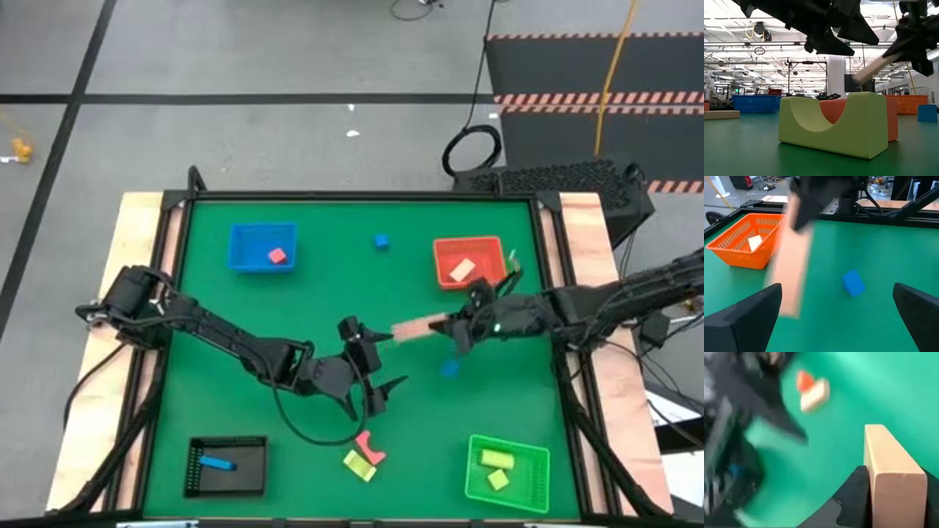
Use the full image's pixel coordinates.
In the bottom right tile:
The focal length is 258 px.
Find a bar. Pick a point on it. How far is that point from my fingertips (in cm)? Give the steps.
Where the fingertips would meet: at (882, 474), depth ≈ 10.9 cm
Bar: at (893, 486), depth ≈ 7.2 cm
Forward = object depth − fingertip depth = 7.2 − 10.9 = -3.7 cm
Right of the fingertips ≈ 0.0 cm
Down from the fingertips ≈ -0.3 cm
Total distance = √(forward² + right² + down²) = √((-3.7)² + 0.0² + (-0.3)²) = 3.7 cm
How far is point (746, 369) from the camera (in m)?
0.194
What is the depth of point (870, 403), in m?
0.347
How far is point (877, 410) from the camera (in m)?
0.332
